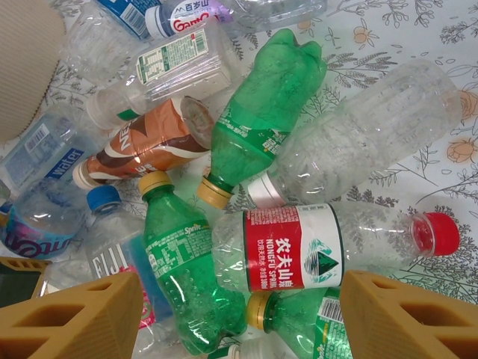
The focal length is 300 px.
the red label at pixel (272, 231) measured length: 5.8 cm
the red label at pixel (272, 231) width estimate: 3.6 cm
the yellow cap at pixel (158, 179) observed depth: 27.2 cm
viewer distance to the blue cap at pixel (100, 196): 29.6 cm
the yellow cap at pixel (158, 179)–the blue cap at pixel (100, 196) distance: 7.3 cm
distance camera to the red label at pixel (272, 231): 20.4 cm
